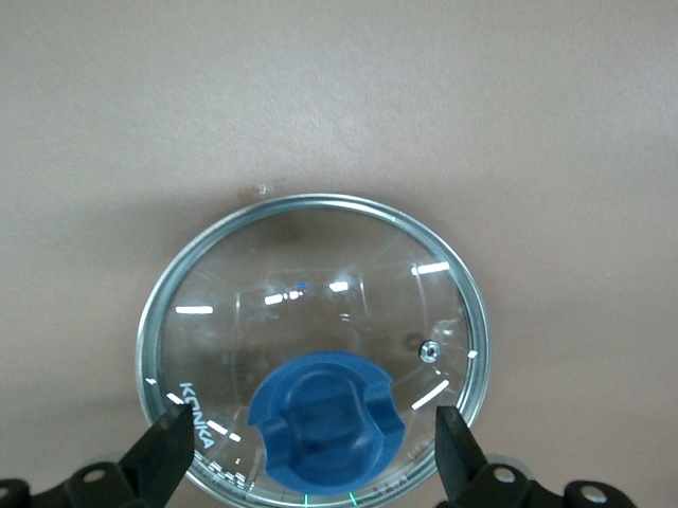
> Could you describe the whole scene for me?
A see-through round lid with a shiny rim and a large blue knob lies on a smooth, plain beige-grey surface. Two black gripper fingers come in from the bottom corners, overlapping the lower part of the lid in view. The rest of the surface is empty.
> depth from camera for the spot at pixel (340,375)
0.155 meters
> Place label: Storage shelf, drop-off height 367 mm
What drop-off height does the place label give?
The label gives a drop-off height of 367 mm.
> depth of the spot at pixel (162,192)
0.182 meters
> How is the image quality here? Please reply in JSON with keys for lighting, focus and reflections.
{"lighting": "soft overall, with slightly darker edges", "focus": "fairly clear, a little soft", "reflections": "several bright white glints on the shiny transparent surface"}
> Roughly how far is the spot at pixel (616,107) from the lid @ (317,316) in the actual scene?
0.177 meters
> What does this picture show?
A round, clear lid with a blue knob sits on a plain beige-grey surface, with two black gripper fingers reaching in at the bottom.
